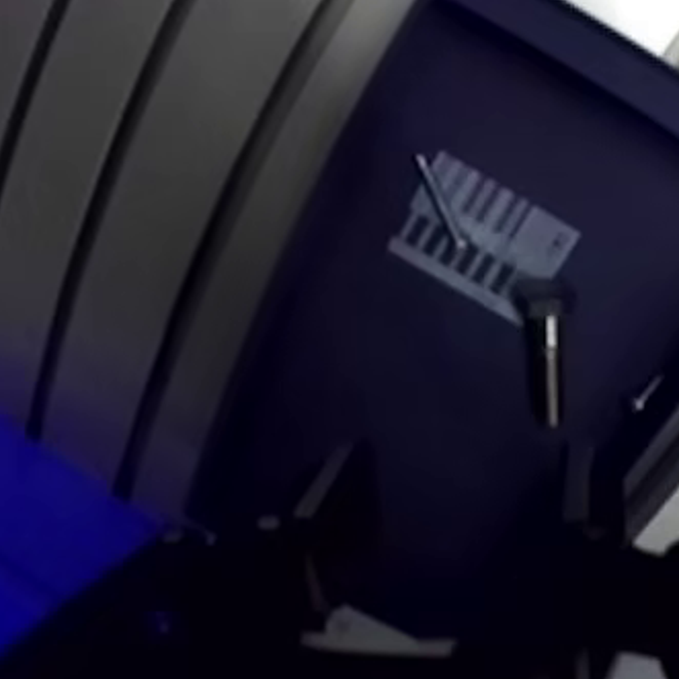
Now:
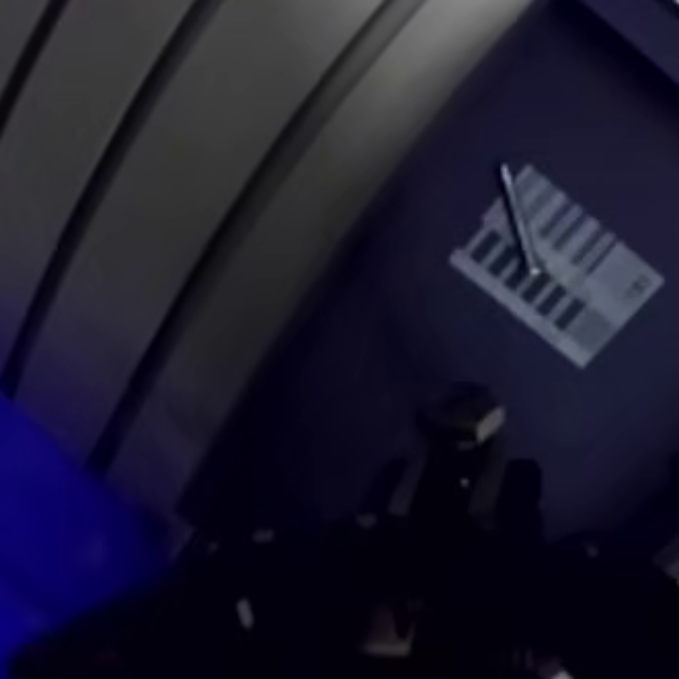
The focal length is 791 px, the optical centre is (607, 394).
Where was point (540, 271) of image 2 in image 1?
[467, 244]
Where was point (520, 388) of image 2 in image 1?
[466, 354]
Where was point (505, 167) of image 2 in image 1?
[421, 156]
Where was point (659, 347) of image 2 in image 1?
[589, 296]
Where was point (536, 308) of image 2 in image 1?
[470, 278]
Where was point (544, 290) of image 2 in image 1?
[475, 260]
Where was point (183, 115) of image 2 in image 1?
[146, 162]
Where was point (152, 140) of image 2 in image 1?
[123, 188]
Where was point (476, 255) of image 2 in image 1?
[410, 239]
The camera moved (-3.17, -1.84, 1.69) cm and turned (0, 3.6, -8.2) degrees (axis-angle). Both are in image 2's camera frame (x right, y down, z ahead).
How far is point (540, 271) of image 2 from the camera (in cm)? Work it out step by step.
In image 1: (467, 244)
Lens distortion: small
Corrected for the turn = (467, 244) rotated by (0, -3.6, 8.2) degrees = (439, 220)
Shift in x = 439 - 540 = -101 px
Pixels from centre = 439 - 607 = -168 px
Depth = (focal length · move right - pixels from centre · move ahead) / shift = (791 · (-3.17) - (-168) · 1.69) / (-101) = (-2507.47 - (-283.92)) / (-101) = -2223.55 / (-101) = 22.0 cm
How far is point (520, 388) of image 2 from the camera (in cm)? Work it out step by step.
In image 1: (466, 354)
Lens distortion: small
Corrected for the turn = (466, 354) rotated by (0, -3.6, 8.2) degrees = (422, 330)
Shift in x = 422 - 520 = -98 px
Pixels from centre = 422 - 607 = -185 px
Depth = (focal length · move right - pixels from centre · move ahead) / shift = (791 · (-3.17) - (-185) · 1.69) / (-98) = (-2507.47 - (-312.65)) / (-98) = -2194.82 / (-98) = 22.4 cm
